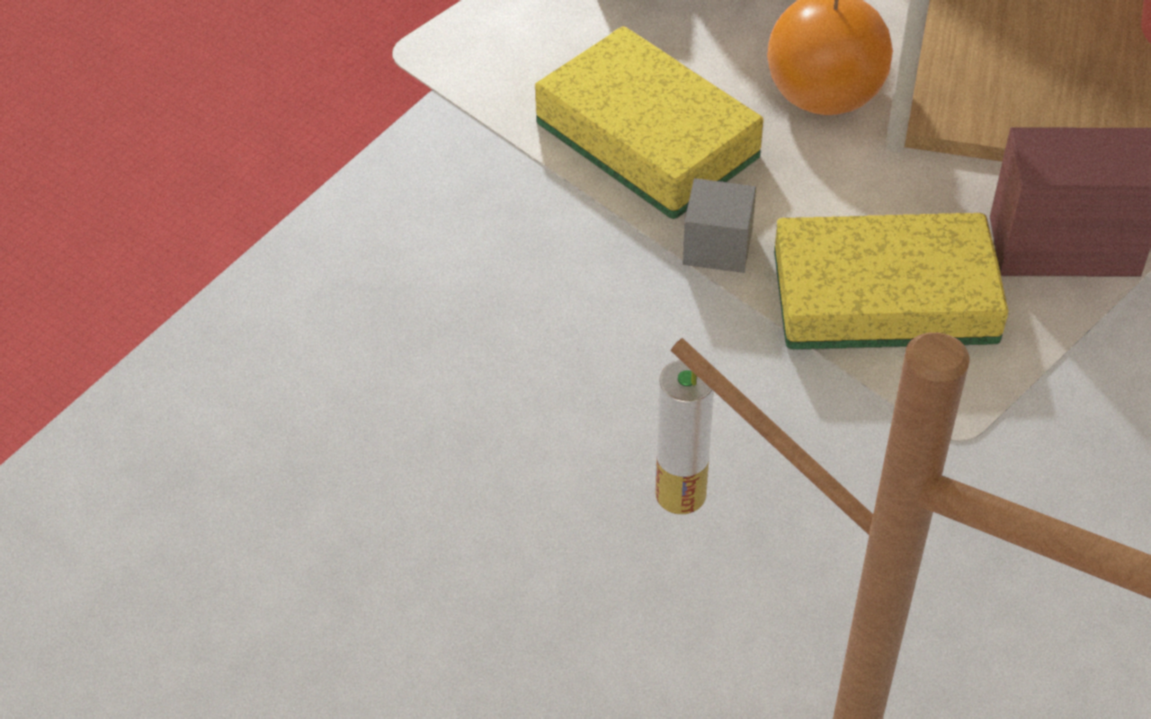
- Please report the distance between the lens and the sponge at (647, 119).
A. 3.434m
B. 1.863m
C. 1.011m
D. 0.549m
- C
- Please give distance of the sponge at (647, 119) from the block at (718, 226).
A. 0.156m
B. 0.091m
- B
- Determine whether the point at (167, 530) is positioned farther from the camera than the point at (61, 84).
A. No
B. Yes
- A
